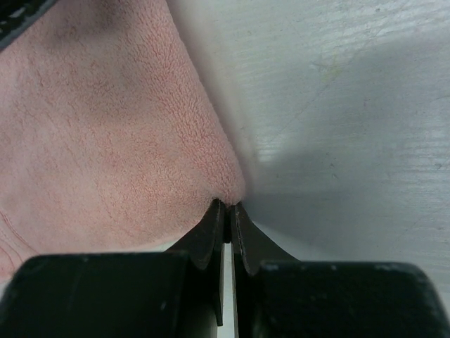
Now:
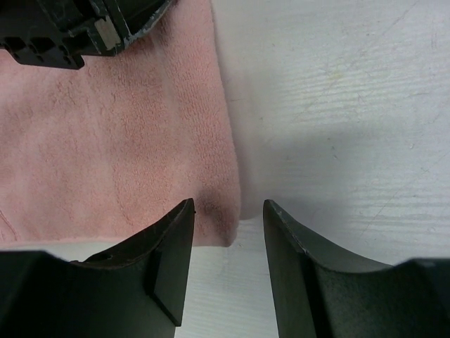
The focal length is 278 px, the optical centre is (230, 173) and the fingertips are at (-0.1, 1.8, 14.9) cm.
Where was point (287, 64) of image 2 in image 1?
[270, 59]
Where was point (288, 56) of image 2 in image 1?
[270, 48]
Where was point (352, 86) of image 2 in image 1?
[357, 83]
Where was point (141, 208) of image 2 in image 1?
[134, 221]
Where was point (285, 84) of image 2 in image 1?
[269, 85]
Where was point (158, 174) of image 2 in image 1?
[138, 184]
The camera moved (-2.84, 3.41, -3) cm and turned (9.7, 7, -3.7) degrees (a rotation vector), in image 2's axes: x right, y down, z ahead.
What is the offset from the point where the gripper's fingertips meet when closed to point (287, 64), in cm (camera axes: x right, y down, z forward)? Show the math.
Match in image 1: (270, 59)
Lens distortion: small
Corrected for the turn = (270, 59) rotated by (-9.7, -7, 3.7) degrees = (240, 113)
Shift in y = 113 - 64 = 49 px
Pixels from centre = 113 - 173 = -60 px
Depth = (focal length * move down - pixels from centre * move ahead) / shift = (278 * 3.41 - (-60) * (-3)) / 49 = (947.98 - 180) / 49 = 767.98 / 49 = 15.7 cm
Right of the camera = (x - centre x) * depth / focal length = (287 - 230) * 15.7 / 278 = 3.2 cm
Down from the camera = (y - centre y) * depth / focal length = (64 - 173) * 15.7 / 278 = -6.2 cm
From the fingertips = (right, down, depth) - fingertips = (3.2, -6.2, 15.7) - (-0.1, 1.8, 14.9) = (3.3, -8.0, 0.8) cm
Between the fingers? no
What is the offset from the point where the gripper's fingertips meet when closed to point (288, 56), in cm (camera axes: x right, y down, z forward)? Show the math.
Match in image 1: (270, 48)
Lens distortion: small
Corrected for the turn = (270, 48) rotated by (-9.7, -7, 3.7) degrees = (240, 104)
Shift in x = 240 - 288 = -48 px
Pixels from centre = 240 - 230 = 10 px
Depth = (focal length * move right - pixels from centre * move ahead) / shift = (278 * (-2.84) - 10 * (-3)) / (-48) = (-789.52 - (-30)) / (-48) = -759.52 / (-48) = 15.8 cm
Right of the camera = (x - centre x) * depth / focal length = (288 - 230) * 15.8 / 278 = 3.3 cm
Down from the camera = (y - centre y) * depth / focal length = (56 - 173) * 15.8 / 278 = -6.6 cm
From the fingertips = (right, down, depth) - fingertips = (3.3, -6.6, 15.8) - (-0.1, 1.8, 14.9) = (3.4, -8.4, 0.9) cm
Between the fingers? no
